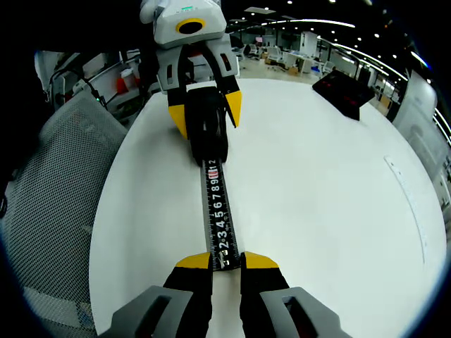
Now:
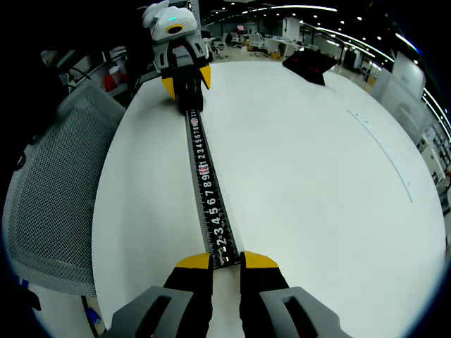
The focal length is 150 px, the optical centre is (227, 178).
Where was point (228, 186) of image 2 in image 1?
hidden
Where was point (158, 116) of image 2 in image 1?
[163, 156]
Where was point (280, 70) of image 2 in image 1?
[312, 96]
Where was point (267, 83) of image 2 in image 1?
[303, 117]
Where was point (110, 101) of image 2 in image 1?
[110, 119]
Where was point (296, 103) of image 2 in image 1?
[340, 157]
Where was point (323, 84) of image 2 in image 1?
[358, 118]
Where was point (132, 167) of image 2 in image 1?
[128, 240]
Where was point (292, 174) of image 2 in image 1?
[330, 278]
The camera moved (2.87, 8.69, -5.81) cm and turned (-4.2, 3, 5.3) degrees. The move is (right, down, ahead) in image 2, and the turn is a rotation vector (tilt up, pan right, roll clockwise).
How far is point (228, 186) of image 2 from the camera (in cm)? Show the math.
Match in image 1: hidden, so can't triangulate
Depth ≈ 16.4 cm
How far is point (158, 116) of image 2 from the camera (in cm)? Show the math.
Match in image 1: (163, 156)
Lens distortion: too large to triangulate
Depth ≈ 26.1 cm
